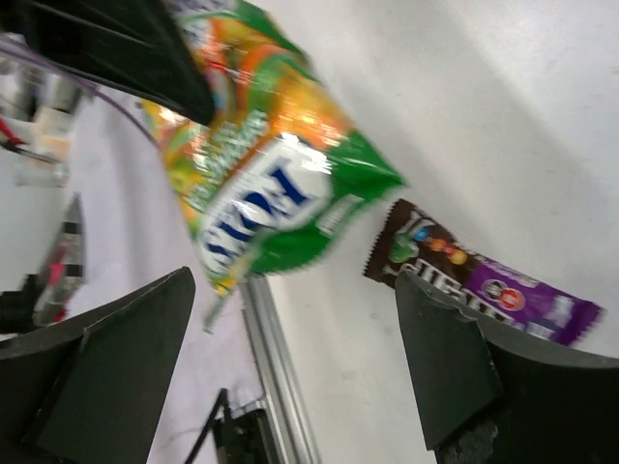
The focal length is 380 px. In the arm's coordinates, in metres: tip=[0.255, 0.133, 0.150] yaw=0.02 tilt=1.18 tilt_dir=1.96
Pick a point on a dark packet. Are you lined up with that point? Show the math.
Dark packet: pixel (413, 244)
Going straight down, the gripper lands at: (438, 287)
Error right in the image ≈ -0.008 m
Error up in the image ≈ 0.028 m
Image right, in the arm's axes = (cos(yaw), sin(yaw)) = (cos(0.02), sin(0.02)) = (1.000, 0.020)
Image up, in the arm's axes = (-sin(yaw), cos(yaw)) = (-0.020, 1.000)
Move = error right × image right + error up × image up = -0.008 × (1.000, 0.020) + 0.028 × (-0.020, 1.000) = (-0.009, 0.028) m
Target = tip + move = (0.255, 0.133) + (-0.009, 0.028) = (0.246, 0.161) m
Distance to move = √((-0.009)² + 0.028²) = 0.029 m
Lined up (within 0.02 m)? 0.029 ≥ 0.02, so no
